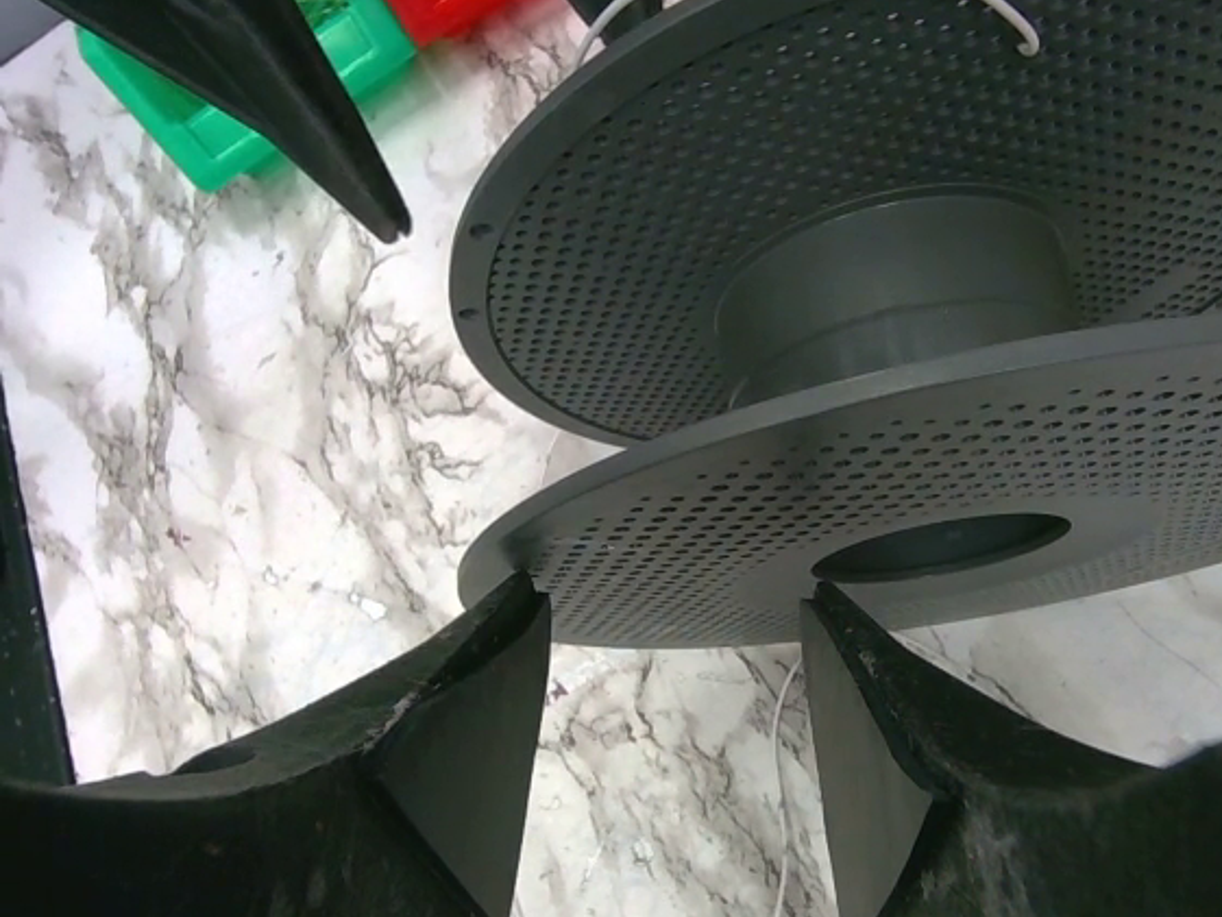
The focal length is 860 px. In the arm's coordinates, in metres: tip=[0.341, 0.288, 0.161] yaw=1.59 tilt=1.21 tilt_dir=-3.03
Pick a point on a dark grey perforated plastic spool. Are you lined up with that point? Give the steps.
Dark grey perforated plastic spool: pixel (1199, 114)
Spot straight below the gripper: (743, 651)
Error right in the picture ~ 0.096 m
Error up in the picture ~ 0.077 m
Picture right, in the arm's axes = (cos(yaw), sin(yaw)) = (cos(1.59), sin(1.59)) = (-0.019, 1.000)
Picture up, in the arm's axes = (-sin(yaw), cos(yaw)) = (-1.000, -0.019)
Move = error right * picture right + error up * picture up = 0.096 * (-0.019, 1.000) + 0.077 * (-1.000, -0.019) = (-0.079, 0.095) m
New position = tip + move = (0.341, 0.288) + (-0.079, 0.095) = (0.262, 0.383) m
Distance to move = sqrt((-0.079)**2 + 0.095**2) = 0.124 m
Lined up (within 0.02 m)? 0.124 >= 0.02, so no
